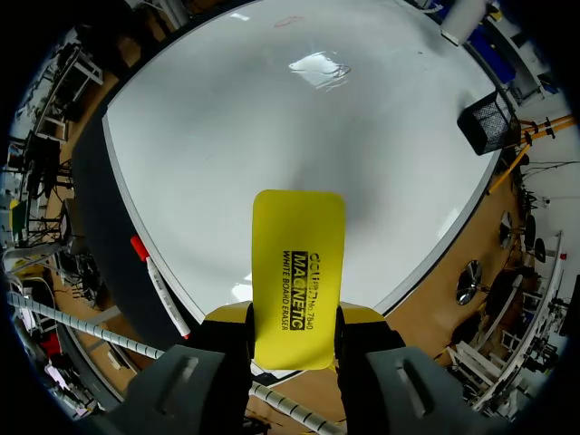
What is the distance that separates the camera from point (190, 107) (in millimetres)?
195

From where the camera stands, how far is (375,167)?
7.74 inches

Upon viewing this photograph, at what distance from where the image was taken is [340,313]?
0.291ft

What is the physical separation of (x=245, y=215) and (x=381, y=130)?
190 mm

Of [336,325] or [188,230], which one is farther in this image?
[188,230]

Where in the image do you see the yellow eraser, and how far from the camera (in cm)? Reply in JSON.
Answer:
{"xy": [298, 270], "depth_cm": 9.1}

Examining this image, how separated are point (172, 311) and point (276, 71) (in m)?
0.345

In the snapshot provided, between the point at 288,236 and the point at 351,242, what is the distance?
0.410 ft

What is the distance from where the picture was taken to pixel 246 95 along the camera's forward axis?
195 mm

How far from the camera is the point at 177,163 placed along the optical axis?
0.196 m

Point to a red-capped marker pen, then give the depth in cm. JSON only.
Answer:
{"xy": [160, 288], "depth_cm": 19.3}

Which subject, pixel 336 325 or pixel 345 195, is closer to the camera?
pixel 336 325

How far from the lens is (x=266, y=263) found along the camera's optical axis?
0.295 ft

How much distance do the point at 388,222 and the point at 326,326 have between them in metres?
0.151

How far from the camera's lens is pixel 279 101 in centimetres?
19.5

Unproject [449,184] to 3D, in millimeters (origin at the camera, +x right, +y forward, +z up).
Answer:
(214, 198, 52)

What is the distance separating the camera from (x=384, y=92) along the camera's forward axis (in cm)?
19.5

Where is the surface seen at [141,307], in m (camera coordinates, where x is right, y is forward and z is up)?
(-0.233, 0.198, -0.130)
